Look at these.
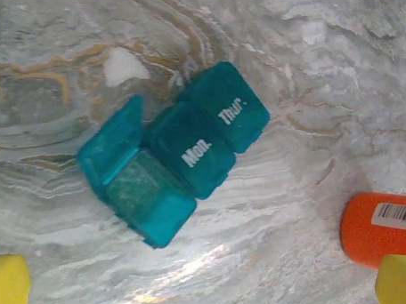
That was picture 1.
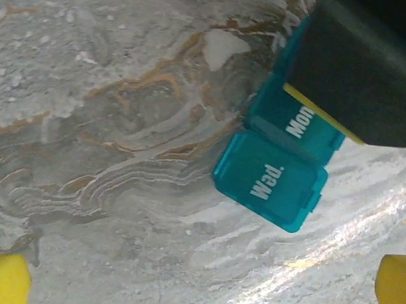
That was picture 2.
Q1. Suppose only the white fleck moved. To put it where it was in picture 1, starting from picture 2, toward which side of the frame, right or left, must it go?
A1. left

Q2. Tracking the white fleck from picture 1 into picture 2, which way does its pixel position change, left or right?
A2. right

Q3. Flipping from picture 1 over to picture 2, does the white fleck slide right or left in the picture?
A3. right

